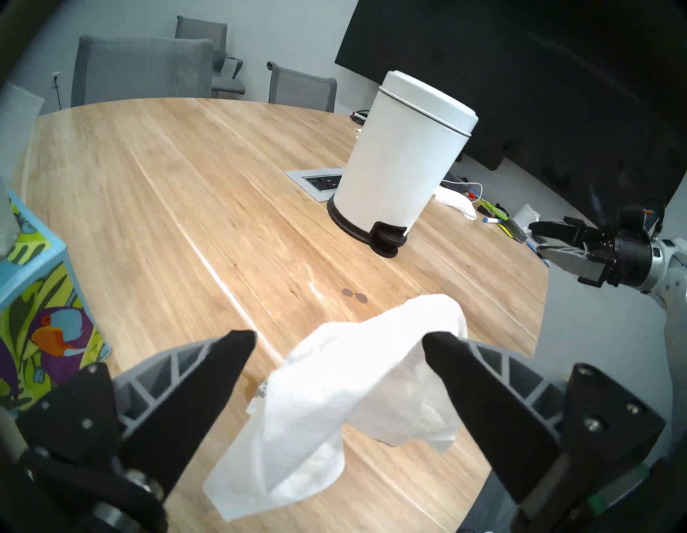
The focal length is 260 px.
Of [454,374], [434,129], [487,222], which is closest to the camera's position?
[454,374]

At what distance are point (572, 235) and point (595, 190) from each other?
2.560 feet

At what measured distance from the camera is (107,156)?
38.0 centimetres

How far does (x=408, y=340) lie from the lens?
0.109m

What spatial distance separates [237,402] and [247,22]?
8.886 ft

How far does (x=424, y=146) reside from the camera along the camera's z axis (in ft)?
1.234

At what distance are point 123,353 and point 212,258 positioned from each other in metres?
0.151

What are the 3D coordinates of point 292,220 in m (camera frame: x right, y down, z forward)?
(-0.086, -0.076, 0.447)

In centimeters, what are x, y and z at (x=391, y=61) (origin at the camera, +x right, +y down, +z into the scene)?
(23.9, -97.1, 113.4)

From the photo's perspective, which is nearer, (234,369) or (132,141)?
(234,369)

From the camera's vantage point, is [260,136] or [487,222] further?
[487,222]

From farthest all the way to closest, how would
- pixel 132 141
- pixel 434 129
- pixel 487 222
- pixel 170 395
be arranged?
1. pixel 487 222
2. pixel 132 141
3. pixel 434 129
4. pixel 170 395

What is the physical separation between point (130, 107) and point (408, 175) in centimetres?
70.2

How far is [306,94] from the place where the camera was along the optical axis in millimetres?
1142

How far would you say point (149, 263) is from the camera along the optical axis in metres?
0.281

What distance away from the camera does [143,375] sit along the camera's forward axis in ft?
0.210

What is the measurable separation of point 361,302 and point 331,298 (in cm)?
4.6

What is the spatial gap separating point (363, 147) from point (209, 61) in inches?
29.19

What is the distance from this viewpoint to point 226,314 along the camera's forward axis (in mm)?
278

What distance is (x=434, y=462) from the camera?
0.796 ft

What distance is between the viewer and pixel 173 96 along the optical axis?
0.722m

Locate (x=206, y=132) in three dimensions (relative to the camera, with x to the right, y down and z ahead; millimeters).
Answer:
(-321, -313, 575)

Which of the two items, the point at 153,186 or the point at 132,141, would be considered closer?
the point at 153,186
